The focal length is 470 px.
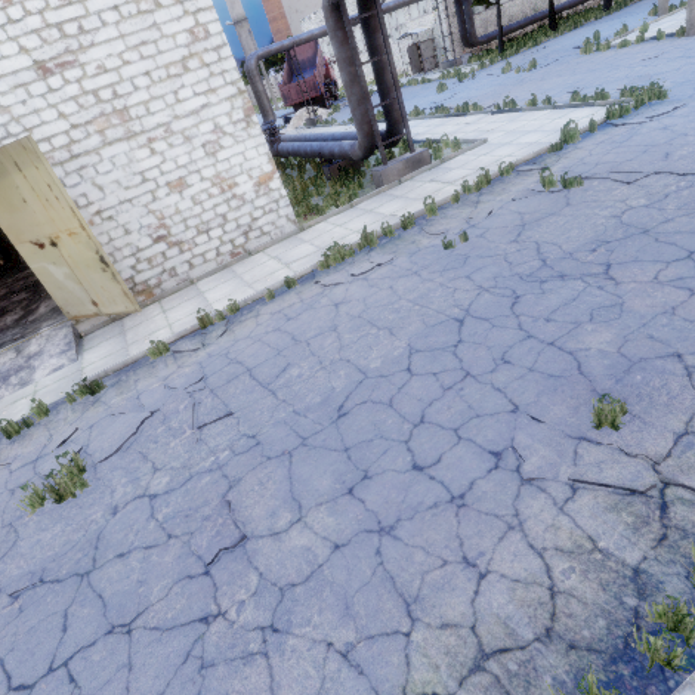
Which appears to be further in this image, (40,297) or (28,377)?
(40,297)

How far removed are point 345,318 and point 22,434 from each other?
6.13 meters

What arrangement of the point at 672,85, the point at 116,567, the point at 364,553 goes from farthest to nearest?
the point at 672,85 > the point at 116,567 > the point at 364,553

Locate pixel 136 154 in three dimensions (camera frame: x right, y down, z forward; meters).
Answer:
(-5.03, -4.61, 11.39)

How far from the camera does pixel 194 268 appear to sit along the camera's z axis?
12.9 meters

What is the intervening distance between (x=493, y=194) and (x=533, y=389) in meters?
7.03

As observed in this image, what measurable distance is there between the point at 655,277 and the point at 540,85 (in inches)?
687

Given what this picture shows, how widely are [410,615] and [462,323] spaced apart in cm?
424

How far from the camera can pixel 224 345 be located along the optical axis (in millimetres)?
8899

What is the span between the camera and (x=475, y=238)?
9263 millimetres

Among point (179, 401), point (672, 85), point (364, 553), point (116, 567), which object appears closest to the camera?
point (364, 553)

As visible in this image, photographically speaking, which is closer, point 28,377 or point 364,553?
point 364,553

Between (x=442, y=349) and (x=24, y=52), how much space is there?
34.8 feet

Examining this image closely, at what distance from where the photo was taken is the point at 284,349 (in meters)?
8.01

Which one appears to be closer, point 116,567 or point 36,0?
point 116,567

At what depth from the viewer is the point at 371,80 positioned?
1923 inches

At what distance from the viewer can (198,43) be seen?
1117 cm

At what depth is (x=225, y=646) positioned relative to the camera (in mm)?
4021

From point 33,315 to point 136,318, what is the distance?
4728 millimetres

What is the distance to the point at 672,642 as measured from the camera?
307 centimetres

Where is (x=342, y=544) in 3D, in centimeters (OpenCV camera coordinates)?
(-5, 188, 448)

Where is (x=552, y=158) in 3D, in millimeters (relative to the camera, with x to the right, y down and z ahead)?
(5030, -4621, 11591)

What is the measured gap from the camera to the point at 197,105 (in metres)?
11.6
